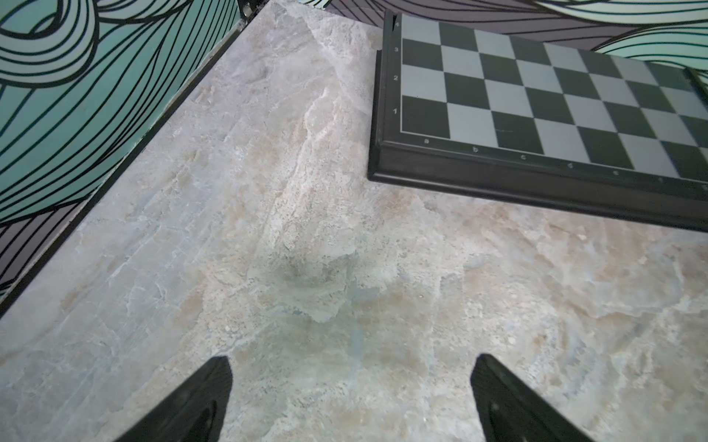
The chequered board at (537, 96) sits 28 centimeters from the gripper's fingertips.
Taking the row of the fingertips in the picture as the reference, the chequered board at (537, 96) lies above it.
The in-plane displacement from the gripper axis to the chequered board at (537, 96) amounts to 18 centimeters right and 8 centimeters up.
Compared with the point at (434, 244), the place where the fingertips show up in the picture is lower.
